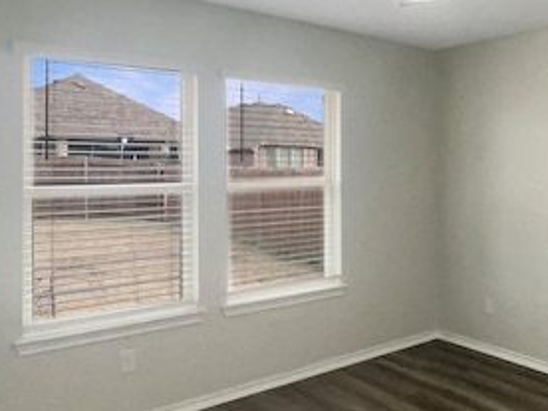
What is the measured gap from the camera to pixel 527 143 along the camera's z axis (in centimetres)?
402

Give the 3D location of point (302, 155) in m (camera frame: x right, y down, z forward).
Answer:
(0.25, -0.34, 4.22)

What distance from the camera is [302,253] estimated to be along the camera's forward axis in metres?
4.22

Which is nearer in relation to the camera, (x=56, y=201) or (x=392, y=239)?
(x=56, y=201)

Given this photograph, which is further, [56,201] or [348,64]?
[348,64]

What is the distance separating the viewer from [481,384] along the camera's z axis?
3.65 metres

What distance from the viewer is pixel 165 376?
3.55 meters

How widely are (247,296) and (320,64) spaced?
173cm

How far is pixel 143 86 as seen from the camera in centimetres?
362

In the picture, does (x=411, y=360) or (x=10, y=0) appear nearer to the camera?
(x=10, y=0)

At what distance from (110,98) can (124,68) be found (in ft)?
0.63

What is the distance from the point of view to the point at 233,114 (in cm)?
391

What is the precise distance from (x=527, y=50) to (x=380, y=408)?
278cm

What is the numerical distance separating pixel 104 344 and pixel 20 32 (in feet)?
5.45

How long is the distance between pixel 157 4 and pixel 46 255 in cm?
155

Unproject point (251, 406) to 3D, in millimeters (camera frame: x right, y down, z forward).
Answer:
(-133, 1311, 3588)

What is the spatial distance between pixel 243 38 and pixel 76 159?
129 centimetres

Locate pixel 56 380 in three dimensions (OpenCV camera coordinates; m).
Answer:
(-1.15, 0.98, 3.25)

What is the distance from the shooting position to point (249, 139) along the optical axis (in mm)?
3973

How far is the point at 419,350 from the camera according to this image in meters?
4.47

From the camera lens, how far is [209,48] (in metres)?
3.75
